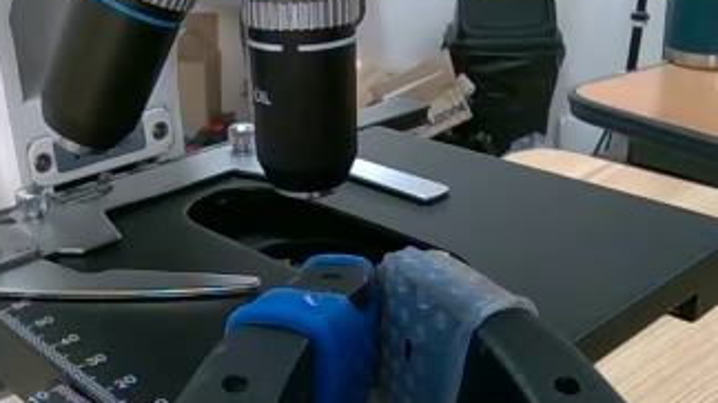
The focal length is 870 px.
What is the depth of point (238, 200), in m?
0.227
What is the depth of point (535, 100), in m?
2.253
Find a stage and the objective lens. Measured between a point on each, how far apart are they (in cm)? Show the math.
Stage: pixel (581, 253), depth ~ 18.2 cm
Objective lens: pixel (304, 87), depth ~ 17.1 cm
Gap in the image plane ~ 6.6 cm
Depth gap = 18.2 - 17.1 = 1.1 cm
Total distance = sqrt(gap in the image plane**2 + depth gap**2) = sqrt(6.6**2 + 1.1**2) = 6.7 cm
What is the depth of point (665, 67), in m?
0.992
